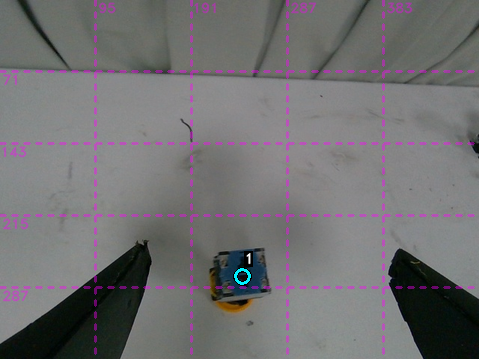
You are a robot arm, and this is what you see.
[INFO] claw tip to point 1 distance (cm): 10.0
